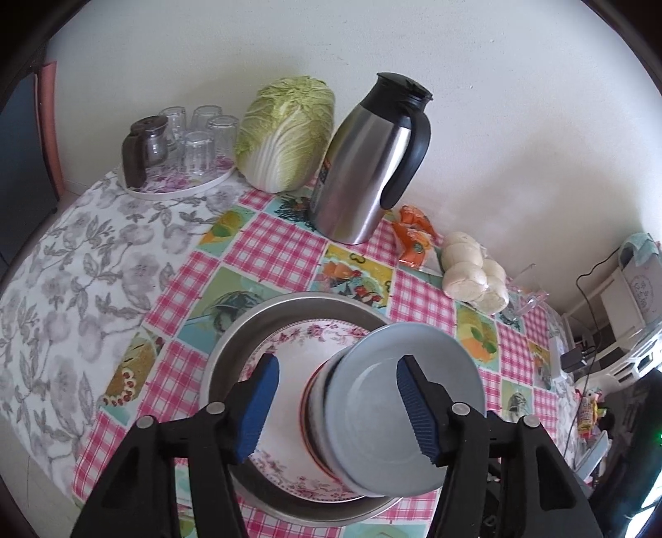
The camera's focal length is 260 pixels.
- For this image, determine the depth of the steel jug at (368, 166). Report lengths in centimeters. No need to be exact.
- Around 31 centimeters.
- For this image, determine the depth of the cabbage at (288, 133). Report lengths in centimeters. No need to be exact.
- Around 31 centimeters.
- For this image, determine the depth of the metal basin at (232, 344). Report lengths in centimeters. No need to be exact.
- Around 21 centimeters.
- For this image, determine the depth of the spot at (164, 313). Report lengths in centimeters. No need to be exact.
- Around 26 centimeters.
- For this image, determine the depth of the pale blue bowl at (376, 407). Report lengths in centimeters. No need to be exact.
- Around 15 centimeters.
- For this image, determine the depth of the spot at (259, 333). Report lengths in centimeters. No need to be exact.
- Around 23 centimeters.
